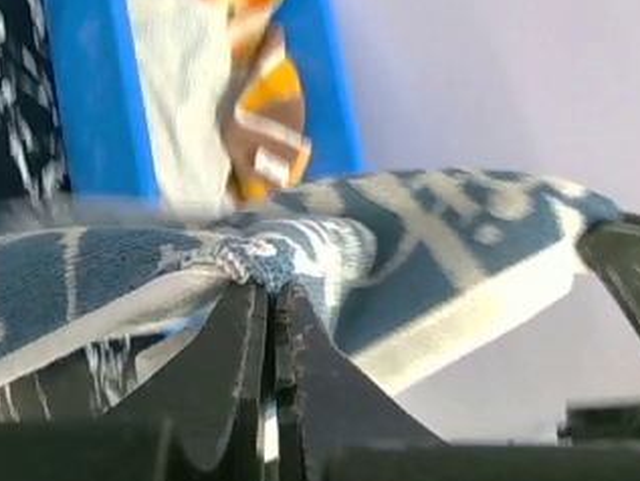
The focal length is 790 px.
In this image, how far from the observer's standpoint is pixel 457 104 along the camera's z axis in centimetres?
80.3

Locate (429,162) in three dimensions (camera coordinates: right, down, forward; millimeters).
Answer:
(115, -83, 840)

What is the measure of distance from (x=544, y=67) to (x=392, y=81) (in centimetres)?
15.8

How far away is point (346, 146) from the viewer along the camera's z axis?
2.664ft

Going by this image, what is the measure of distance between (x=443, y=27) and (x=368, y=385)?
73.9 cm

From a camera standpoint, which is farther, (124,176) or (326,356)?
(124,176)

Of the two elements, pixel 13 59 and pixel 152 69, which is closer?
pixel 13 59

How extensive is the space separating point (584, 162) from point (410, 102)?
185 mm

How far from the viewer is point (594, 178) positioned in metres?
0.758

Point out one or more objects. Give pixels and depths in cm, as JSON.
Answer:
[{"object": "orange towel", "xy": [265, 87], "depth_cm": 78.7}, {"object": "pale cloth", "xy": [176, 98], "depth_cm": 72.2}]

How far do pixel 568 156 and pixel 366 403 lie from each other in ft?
2.376

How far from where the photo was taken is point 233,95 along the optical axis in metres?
0.772

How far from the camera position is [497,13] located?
0.756 meters

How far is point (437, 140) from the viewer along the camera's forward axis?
82.7cm

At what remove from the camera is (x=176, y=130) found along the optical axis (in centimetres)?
71.8

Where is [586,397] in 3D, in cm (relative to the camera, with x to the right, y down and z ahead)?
(25.3, 14.8, 76.9)

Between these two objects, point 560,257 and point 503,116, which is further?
point 503,116

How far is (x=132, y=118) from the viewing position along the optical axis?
22.75 inches
